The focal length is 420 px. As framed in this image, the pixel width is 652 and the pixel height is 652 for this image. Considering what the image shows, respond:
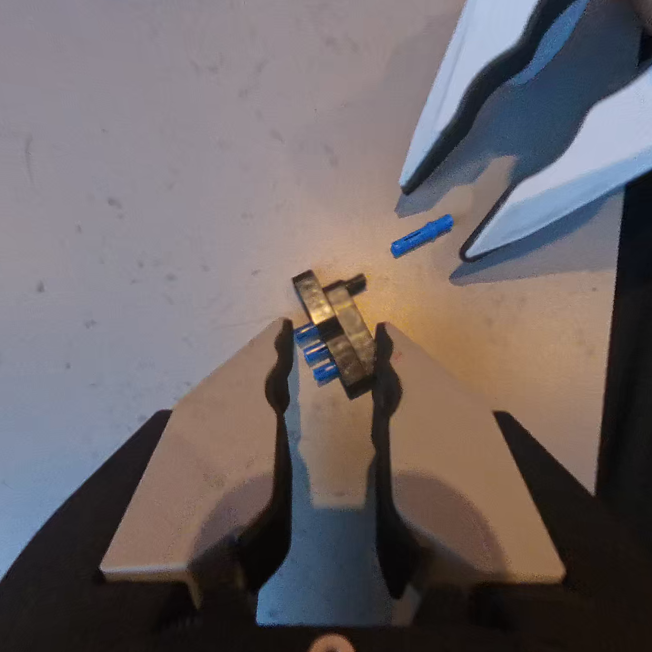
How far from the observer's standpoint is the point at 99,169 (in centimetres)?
17.7

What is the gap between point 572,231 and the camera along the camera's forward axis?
16.0cm

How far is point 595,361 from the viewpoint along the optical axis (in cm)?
14.8

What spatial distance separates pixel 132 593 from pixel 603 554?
0.231ft

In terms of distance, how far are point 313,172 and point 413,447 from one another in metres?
0.124

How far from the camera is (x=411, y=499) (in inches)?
2.80

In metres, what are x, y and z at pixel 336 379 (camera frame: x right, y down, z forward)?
(0.004, 0.021, 0.153)

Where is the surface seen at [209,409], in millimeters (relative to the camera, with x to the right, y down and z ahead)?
(-26, 19, 93)

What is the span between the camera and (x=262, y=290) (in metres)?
0.162

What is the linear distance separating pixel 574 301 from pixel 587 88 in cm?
8.5

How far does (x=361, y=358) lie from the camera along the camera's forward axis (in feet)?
0.480

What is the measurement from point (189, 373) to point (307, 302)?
51 millimetres

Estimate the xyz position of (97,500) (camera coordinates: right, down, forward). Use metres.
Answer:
(-0.040, 0.031, 0.072)

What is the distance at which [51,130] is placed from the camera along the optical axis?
18.2 cm

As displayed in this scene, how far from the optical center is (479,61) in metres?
0.128

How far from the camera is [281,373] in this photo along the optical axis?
11.0 centimetres
